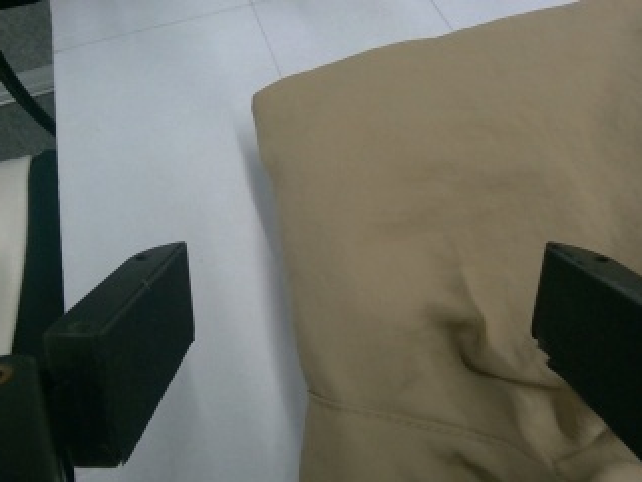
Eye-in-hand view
Estimate how far the cloth near x=502, y=201 lies from the surface at x=586, y=95 in the physical scene. Going straight from the surface at x=586, y=95 to the cloth near x=502, y=201 covers 0.062m.
Estimate how far the surface at x=346, y=380 lies from the surface at x=484, y=282 in the physical scene. Going straight from the surface at x=484, y=282 to the surface at x=346, y=380 covers 0.049m.
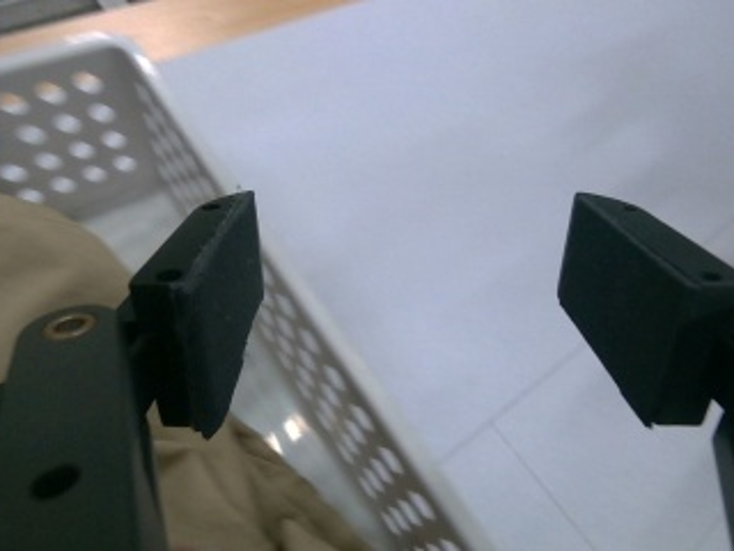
Estimate how far the surface at x=448, y=40 lies from the basket wall near x=342, y=389 in the physical scene. Going straight from the basket wall near x=342, y=389 to the surface at x=448, y=40 covers 0.312m.
Estimate how far the surface at x=551, y=471 lies from the surface at x=556, y=161 in the physical scene. Going straight from the surface at x=556, y=161 to the surface at x=551, y=471 covers 0.195m.
